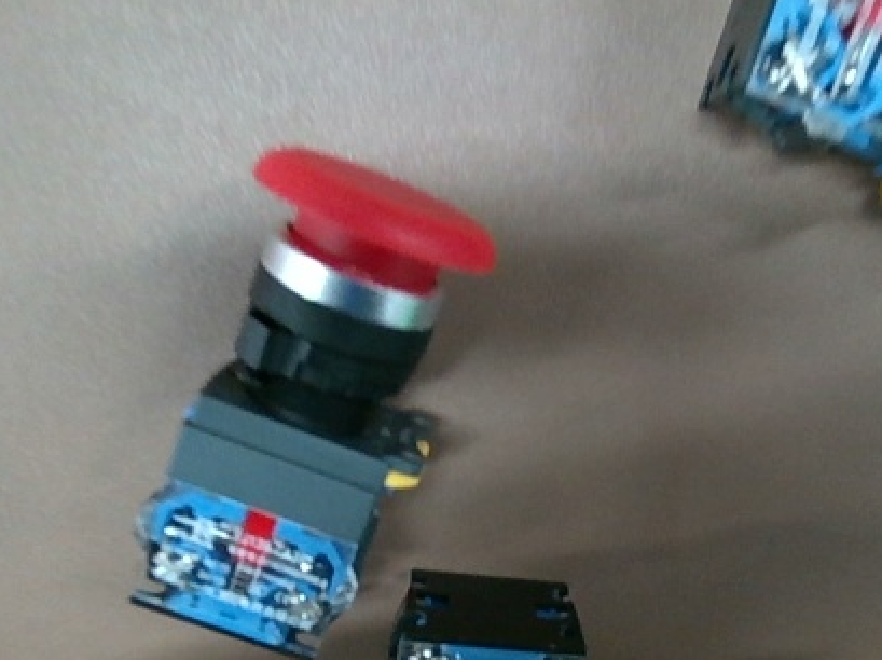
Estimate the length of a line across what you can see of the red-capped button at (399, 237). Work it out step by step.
Real size ≈ 3.5 cm
Opposite edges: (259, 182), (484, 271)
Apparent size = √((484 − 259)² + (271 − 182)²) = 242 px
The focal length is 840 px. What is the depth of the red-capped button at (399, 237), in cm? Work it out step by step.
Distance from the camera = focal length × real size ÷ apparent size = 840 × 3.5 ÷ 242 = 12.1 cm
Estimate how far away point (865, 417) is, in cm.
16.6
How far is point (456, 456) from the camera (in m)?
0.164
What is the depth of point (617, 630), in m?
0.178
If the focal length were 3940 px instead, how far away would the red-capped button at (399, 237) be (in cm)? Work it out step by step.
Distance from the camera = focal length × real size ÷ apparent size = 3940 × 3.5 ÷ 242 = 57.0 cm
